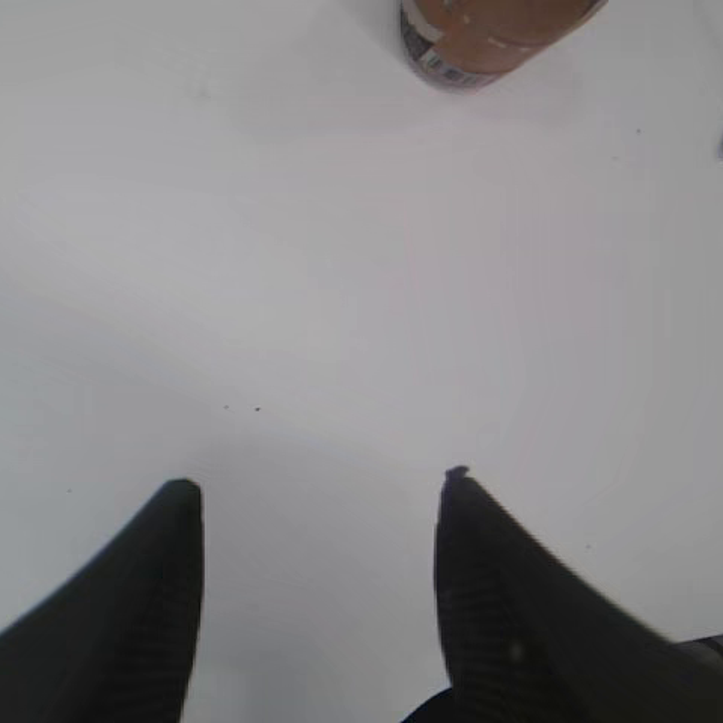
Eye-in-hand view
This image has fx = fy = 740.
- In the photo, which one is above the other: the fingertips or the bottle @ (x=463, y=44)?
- the bottle @ (x=463, y=44)
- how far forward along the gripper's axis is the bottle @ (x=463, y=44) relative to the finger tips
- 19.0 cm
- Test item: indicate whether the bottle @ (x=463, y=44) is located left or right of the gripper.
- right
